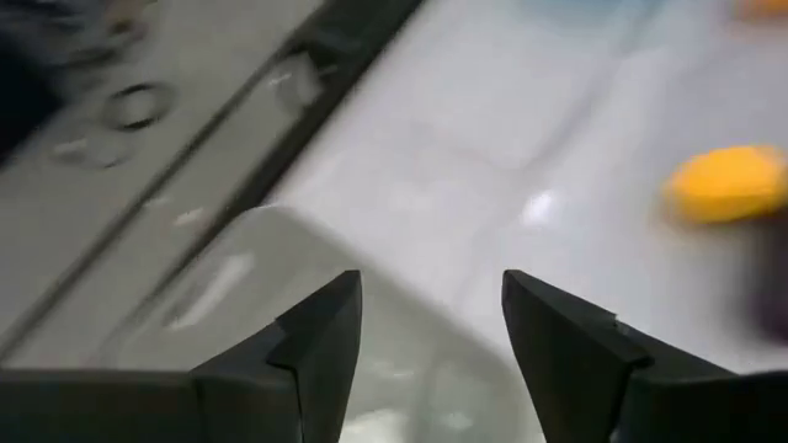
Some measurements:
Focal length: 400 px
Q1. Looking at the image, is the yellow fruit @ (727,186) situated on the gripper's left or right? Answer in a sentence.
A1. To bring the tool in line with the yellow fruit @ (727,186), nudge it right.

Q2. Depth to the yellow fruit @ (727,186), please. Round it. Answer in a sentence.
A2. The camera sees the yellow fruit @ (727,186) at a depth of 0.25 meters.

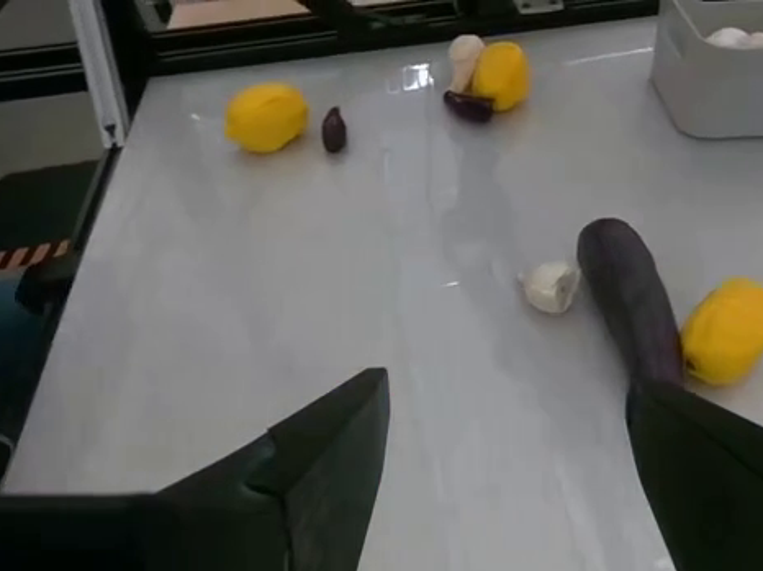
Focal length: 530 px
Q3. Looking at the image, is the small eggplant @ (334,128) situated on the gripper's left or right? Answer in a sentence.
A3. To bring the tool in line with the small eggplant @ (334,128), nudge it left.

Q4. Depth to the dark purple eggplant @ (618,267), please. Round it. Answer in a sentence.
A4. The camera sees the dark purple eggplant @ (618,267) at a depth of 0.31 meters.

